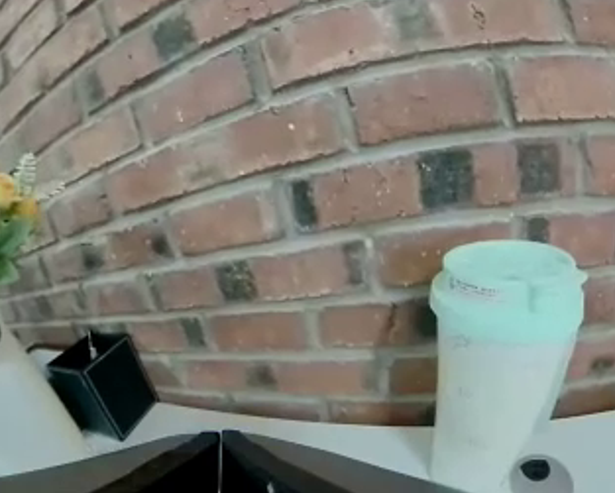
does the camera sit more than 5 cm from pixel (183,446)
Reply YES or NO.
YES
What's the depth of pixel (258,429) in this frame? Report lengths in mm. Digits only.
293
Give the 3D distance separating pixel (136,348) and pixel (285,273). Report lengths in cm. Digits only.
24
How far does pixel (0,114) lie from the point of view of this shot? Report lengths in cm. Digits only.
25
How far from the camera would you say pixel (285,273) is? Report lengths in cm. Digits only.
27
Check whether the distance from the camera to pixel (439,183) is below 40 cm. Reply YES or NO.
YES
